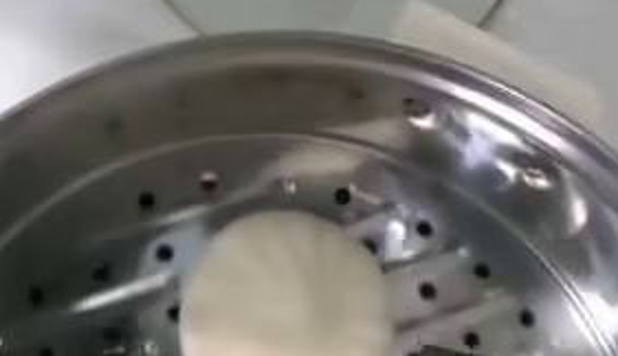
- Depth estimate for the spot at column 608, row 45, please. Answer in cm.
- 50.9 centimeters
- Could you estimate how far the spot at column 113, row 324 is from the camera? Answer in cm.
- 26.4 centimeters
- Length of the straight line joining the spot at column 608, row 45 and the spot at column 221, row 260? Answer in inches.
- 14.7 inches
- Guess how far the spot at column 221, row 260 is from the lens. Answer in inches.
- 9.5 inches
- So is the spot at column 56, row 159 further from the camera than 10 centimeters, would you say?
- yes
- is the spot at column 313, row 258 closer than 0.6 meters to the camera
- yes
